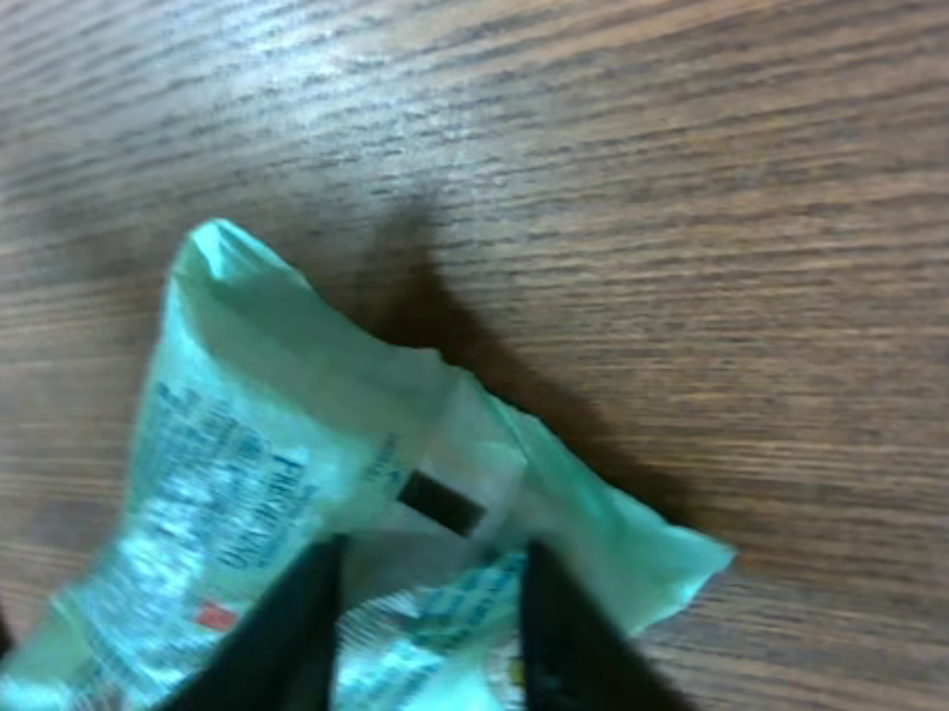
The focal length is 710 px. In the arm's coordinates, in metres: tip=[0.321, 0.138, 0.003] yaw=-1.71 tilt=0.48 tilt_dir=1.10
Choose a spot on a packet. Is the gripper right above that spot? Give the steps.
Packet: pixel (315, 435)
Where the gripper would land: (430, 576)
Error right in the image ≈ -0.012 m
Error up in the image ≈ 0.022 m
Image right, in the arm's axes = (cos(yaw), sin(yaw)) = (cos(-1.71), sin(-1.71)) = (-0.139, -0.990)
Image up, in the arm's axes = (-sin(yaw), cos(yaw)) = (0.990, -0.139)
Move = error right · image right + error up · image up = -0.012 · (-0.139, -0.990) + 0.022 · (0.990, -0.139) = (0.023, 0.009) m
Target = tip + move = (0.321, 0.138) + (0.023, 0.009) = (0.344, 0.147) m
Distance to move = √(0.023² + 0.009²) = 0.025 m
Lined up (within 0.02 m)? 0.025 ≥ 0.02, so no
